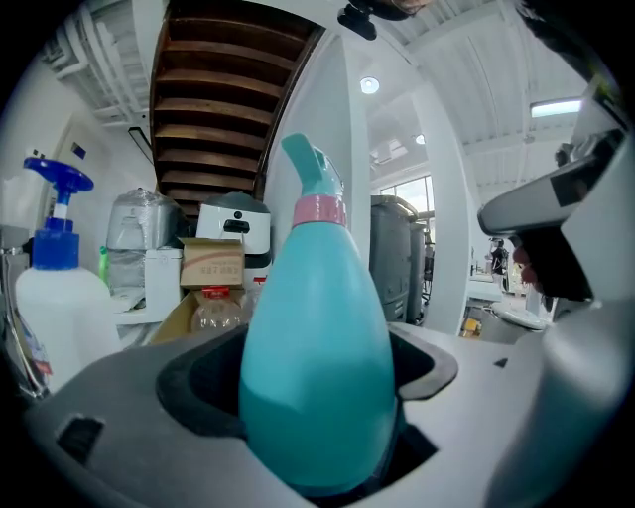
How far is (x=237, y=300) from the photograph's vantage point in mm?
706

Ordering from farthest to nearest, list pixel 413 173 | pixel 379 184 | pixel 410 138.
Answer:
pixel 379 184, pixel 413 173, pixel 410 138

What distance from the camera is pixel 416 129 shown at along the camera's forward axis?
360.0 centimetres

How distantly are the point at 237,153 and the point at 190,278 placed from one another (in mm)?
1499

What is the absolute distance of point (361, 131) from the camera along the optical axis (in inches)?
19.57

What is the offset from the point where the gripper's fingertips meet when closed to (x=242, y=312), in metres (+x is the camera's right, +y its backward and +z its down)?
(-0.362, -0.517, 0.219)

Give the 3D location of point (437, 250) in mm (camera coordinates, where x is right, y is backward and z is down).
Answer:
(841, -907, -22)

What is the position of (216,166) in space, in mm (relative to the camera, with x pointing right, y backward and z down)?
(-1123, -1325, -965)

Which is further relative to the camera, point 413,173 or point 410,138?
point 413,173

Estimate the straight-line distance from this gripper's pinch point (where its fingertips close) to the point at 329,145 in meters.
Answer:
0.736

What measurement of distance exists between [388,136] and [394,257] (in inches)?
235.48

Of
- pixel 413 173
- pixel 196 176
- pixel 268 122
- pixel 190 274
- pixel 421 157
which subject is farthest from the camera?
pixel 413 173

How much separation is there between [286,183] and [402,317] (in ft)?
4.291

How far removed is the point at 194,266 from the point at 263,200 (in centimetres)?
160.6

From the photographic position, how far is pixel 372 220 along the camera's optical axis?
0.736 meters

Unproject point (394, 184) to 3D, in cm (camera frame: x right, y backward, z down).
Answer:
(354.3, -623.8, -327.3)

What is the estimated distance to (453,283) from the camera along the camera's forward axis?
78.8 cm

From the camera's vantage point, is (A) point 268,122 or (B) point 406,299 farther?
(A) point 268,122

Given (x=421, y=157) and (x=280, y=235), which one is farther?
(x=421, y=157)

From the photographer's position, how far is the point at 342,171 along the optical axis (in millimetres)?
519

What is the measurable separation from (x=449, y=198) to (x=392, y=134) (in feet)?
17.908

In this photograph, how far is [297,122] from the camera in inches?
40.47

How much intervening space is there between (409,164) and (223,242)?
7.149 m

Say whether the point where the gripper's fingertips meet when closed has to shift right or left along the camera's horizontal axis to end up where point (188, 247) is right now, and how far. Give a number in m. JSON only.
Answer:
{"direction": "left", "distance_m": 0.654}

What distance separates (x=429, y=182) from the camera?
527.6cm

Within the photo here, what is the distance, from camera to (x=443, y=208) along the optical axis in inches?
33.84

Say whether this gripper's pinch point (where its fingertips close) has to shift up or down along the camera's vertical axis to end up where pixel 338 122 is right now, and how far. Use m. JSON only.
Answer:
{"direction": "up", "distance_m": 0.639}
